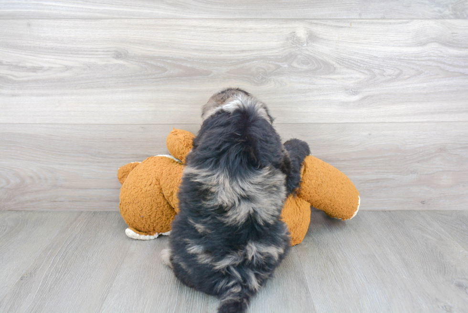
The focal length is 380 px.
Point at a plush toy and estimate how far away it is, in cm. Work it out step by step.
Pixel: (167, 177)
Endpoints: (121, 190), (358, 196)
Size in the image = √((358 - 121)² + (196 - 190)²) = 237 px
Physical size ≈ 41.0 cm
Depth = focal length × physical size / size in the image = 380 × 41.0 / 237 = 65.7 cm
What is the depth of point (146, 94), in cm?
72.4
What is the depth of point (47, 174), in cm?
76.7
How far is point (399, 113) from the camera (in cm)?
73.8
